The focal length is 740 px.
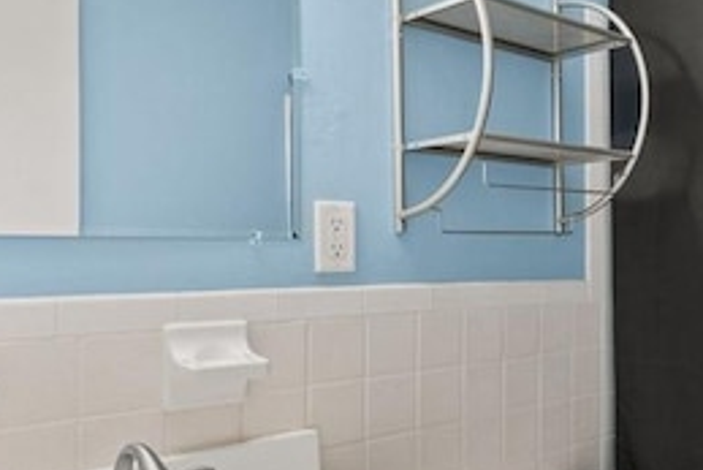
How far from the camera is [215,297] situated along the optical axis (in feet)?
3.75

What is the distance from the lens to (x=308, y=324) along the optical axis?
1212 millimetres

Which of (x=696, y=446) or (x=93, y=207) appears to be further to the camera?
(x=696, y=446)

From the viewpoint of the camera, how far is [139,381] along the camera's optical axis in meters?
1.09

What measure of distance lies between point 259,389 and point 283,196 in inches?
11.7

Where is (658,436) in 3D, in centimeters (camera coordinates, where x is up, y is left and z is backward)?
(-44, -66, -149)

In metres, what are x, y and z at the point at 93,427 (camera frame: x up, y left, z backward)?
(-0.25, 0.31, -1.06)

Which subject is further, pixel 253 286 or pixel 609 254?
pixel 609 254

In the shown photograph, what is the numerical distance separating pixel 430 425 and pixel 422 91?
60 cm

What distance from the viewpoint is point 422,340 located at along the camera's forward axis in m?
1.32

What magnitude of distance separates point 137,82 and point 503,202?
0.69m

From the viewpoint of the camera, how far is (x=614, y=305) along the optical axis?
160cm

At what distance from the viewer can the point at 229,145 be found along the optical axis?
1.19 metres

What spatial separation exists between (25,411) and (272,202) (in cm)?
42

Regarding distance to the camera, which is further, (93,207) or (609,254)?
(609,254)

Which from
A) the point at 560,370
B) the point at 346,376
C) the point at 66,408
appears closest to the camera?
the point at 66,408

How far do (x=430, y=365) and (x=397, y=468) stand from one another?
0.18 metres

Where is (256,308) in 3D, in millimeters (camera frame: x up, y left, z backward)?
(-111, 125, -1169)

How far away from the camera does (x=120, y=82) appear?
113cm

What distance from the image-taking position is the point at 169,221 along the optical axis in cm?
114

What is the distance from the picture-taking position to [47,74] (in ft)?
3.56

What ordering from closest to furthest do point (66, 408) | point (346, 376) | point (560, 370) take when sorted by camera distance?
point (66, 408) < point (346, 376) < point (560, 370)

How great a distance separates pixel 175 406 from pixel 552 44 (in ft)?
3.24
